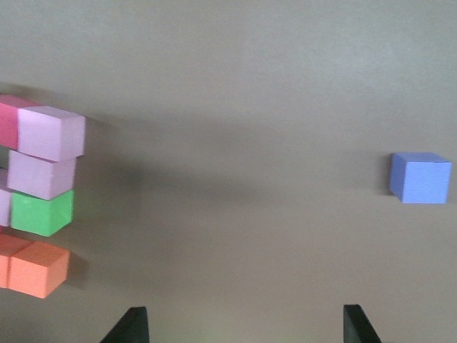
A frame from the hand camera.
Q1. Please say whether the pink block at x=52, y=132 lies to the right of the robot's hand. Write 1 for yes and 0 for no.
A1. 0

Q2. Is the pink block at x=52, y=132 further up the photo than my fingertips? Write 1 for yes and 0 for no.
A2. 1

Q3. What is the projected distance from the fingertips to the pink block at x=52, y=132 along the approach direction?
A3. 12.2 inches

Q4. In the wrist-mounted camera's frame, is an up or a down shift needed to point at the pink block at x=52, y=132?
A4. Up

